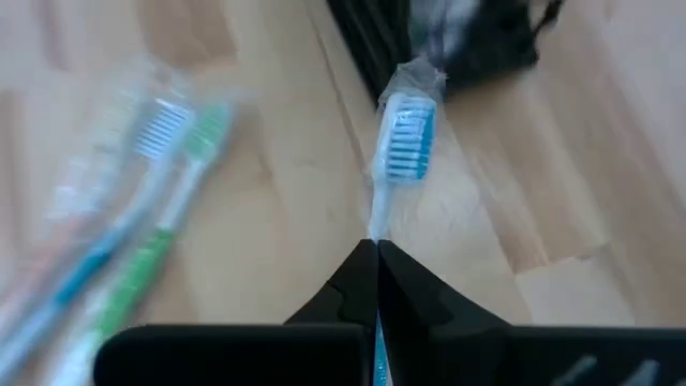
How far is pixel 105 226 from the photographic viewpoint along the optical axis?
0.167 meters

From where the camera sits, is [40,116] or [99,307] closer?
[99,307]

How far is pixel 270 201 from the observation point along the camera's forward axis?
16.4 centimetres

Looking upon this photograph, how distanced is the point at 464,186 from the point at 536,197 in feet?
0.104

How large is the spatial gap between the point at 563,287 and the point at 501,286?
0.026 meters

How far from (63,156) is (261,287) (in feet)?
0.408

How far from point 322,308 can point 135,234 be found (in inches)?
5.48

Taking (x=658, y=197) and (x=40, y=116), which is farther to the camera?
(x=40, y=116)

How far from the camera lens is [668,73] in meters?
0.160

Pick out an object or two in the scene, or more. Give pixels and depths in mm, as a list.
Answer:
- wrapped toothbrush (404, 134): 106 mm

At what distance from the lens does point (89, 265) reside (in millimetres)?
159

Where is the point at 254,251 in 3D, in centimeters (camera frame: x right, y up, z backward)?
(-4.0, -2.6, -15.9)

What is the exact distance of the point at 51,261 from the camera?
16.6 centimetres

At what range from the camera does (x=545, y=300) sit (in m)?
0.146

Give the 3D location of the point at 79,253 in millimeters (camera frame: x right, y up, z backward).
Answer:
(-126, -28, -166)

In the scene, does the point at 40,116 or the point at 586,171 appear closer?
the point at 586,171

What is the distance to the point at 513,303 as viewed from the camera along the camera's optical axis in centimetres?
14.7

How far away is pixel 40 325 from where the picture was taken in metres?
0.159
